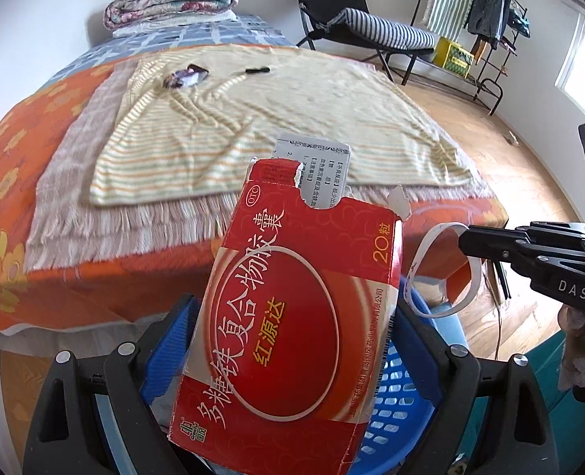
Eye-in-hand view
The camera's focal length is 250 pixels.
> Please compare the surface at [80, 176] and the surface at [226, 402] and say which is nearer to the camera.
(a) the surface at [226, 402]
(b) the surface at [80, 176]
(a)
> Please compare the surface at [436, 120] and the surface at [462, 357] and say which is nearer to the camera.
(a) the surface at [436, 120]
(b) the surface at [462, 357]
(b)
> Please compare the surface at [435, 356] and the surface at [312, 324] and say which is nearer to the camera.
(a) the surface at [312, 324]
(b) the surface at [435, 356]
(b)
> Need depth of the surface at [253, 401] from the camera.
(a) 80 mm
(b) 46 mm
(a)
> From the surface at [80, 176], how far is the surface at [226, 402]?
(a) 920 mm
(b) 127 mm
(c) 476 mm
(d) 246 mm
(d)
